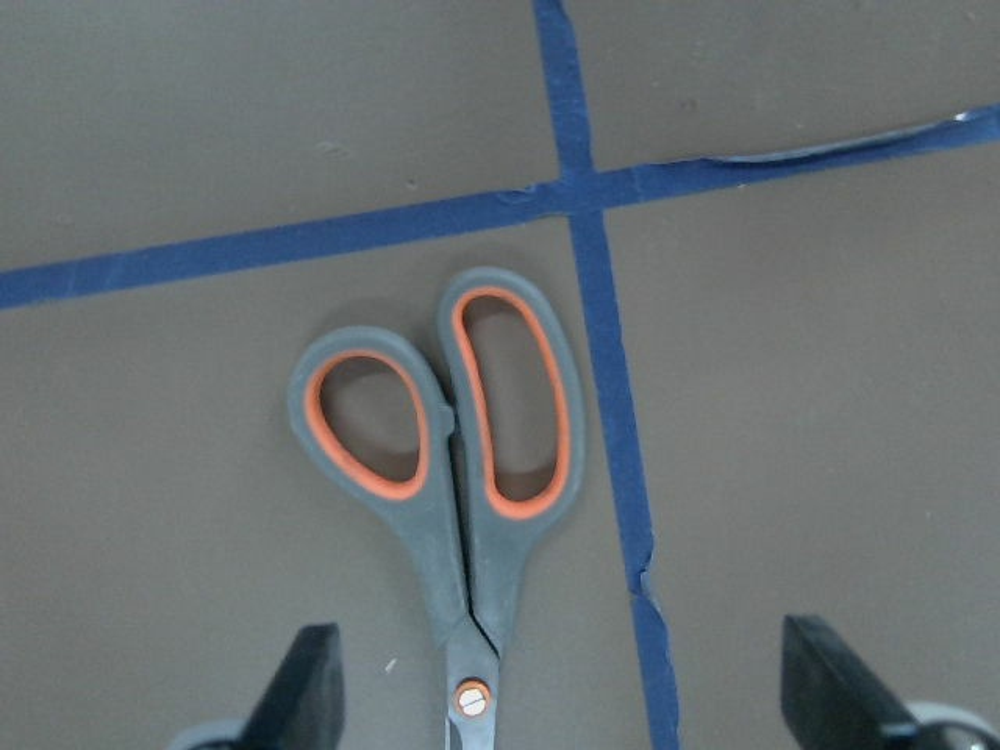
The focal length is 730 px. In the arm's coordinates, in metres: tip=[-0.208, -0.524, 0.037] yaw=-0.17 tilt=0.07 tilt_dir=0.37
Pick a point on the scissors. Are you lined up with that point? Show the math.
Scissors: pixel (471, 546)
Spot straight below the gripper: (535, 564)
Gap right in the picture: about -0.018 m
Gap up in the picture: about 0.007 m
Picture right, in the arm's axes = (cos(yaw), sin(yaw)) = (cos(-0.17), sin(-0.17)) = (0.986, -0.169)
Picture up, in the arm's axes = (-sin(yaw), cos(yaw)) = (0.169, 0.986)
Move = gap right * picture right + gap up * picture up = -0.018 * (0.986, -0.169) + 0.007 * (0.169, 0.986) = (-0.017, 0.010) m
New position = tip + move = (-0.208, -0.524) + (-0.017, 0.010) = (-0.225, -0.514) m
Length of the move = sqrt((-0.017)^2 + 0.010^2) = 0.01972 m
Lined up (within 0.02 m)? 0.01972 < 0.02, so yes
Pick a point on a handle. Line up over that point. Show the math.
Handle: pixel (505, 530)
Spot straight below the gripper: (535, 564)
Gap right in the picture: about -0.008 m
Gap up in the picture: about 0.011 m
Picture right, in the arm's axes = (cos(yaw), sin(yaw)) = (cos(-0.17), sin(-0.17)) = (0.986, -0.169)
Picture up, in the arm's axes = (-sin(yaw), cos(yaw)) = (0.169, 0.986)
Move = gap right * picture right + gap up * picture up = -0.008 * (0.986, -0.169) + 0.011 * (0.169, 0.986) = (-0.006, 0.012) m
New position = tip + move = (-0.208, -0.524) + (-0.006, 0.012) = (-0.214, -0.512) m
Length of the move = sqrt((-0.006)^2 + 0.012^2) = 0.013 m
Lined up before the move (within 0.02 m)? 0.013 < 0.02, so yes
